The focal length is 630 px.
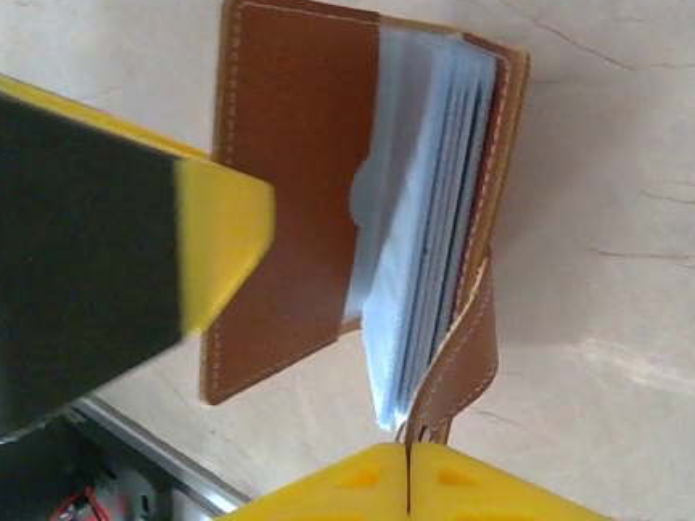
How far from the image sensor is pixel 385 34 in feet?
0.525

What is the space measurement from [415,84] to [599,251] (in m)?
0.069

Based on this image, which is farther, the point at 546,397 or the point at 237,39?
the point at 546,397

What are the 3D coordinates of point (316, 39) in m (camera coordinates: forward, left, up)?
(0.149, 0.007, 0.052)

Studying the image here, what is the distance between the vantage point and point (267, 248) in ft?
0.514

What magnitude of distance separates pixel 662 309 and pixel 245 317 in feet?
0.358

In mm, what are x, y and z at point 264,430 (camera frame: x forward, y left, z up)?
(285, 36, -75)

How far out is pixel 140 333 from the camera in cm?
11.9

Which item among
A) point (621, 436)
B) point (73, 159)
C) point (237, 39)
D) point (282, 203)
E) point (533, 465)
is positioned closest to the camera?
point (73, 159)

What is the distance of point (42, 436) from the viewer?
37.7 centimetres

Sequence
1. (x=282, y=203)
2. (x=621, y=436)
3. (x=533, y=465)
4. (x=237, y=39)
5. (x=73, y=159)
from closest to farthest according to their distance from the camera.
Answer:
(x=73, y=159) → (x=237, y=39) → (x=282, y=203) → (x=621, y=436) → (x=533, y=465)

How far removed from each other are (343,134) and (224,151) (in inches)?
1.40

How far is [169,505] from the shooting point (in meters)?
0.351

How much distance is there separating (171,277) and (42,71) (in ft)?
0.894

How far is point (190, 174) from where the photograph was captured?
11.6 cm

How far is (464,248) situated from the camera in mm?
162

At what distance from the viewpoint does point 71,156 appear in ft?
0.339

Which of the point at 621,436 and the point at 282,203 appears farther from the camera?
the point at 621,436

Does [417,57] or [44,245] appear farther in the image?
[417,57]

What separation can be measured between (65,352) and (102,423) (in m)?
0.294

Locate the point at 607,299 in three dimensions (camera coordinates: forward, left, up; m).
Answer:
(0.172, -0.073, -0.011)

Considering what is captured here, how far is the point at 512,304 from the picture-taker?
19.2cm

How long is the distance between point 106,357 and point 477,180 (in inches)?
3.71
